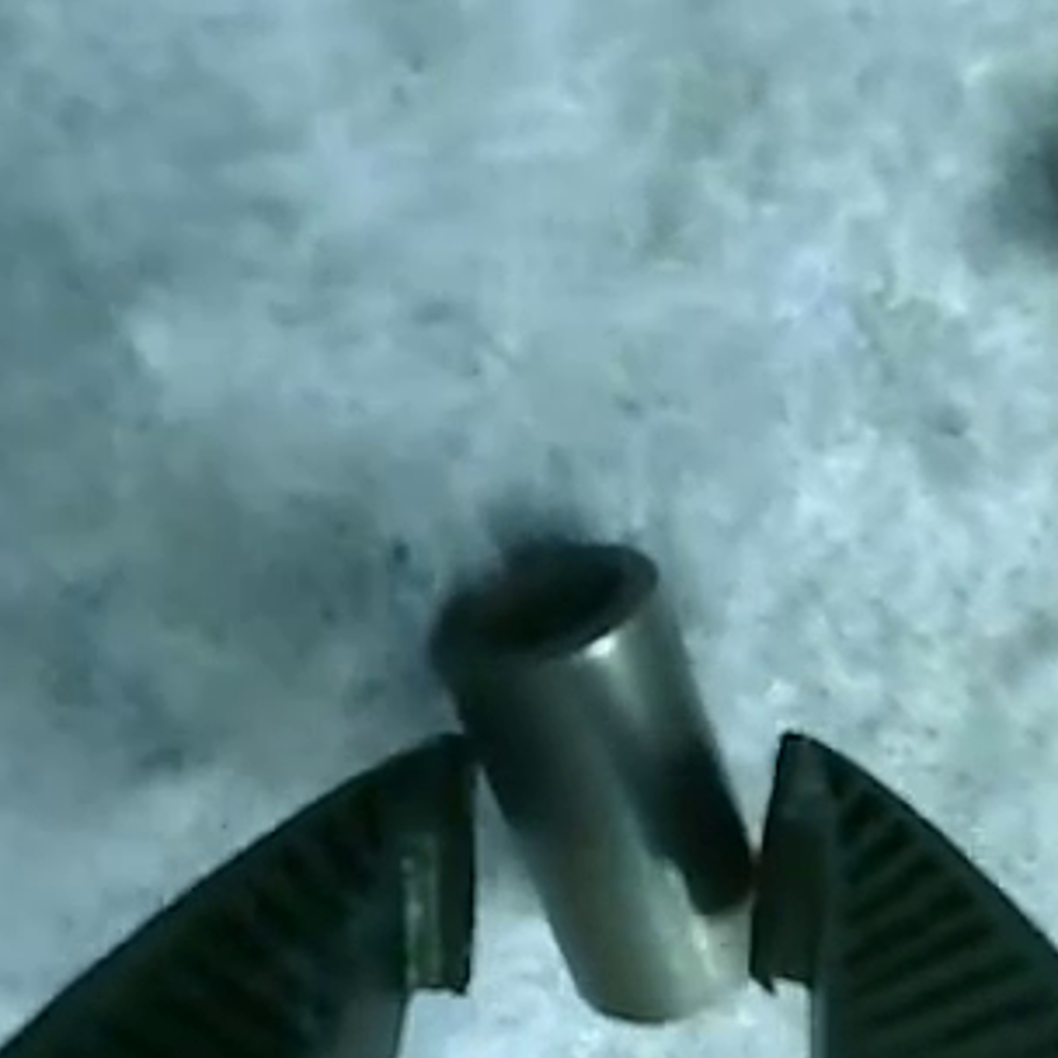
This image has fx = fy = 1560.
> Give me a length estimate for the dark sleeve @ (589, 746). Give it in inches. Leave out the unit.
1.5
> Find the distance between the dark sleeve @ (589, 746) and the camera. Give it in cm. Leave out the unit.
11.2
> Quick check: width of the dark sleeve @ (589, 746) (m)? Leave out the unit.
0.017
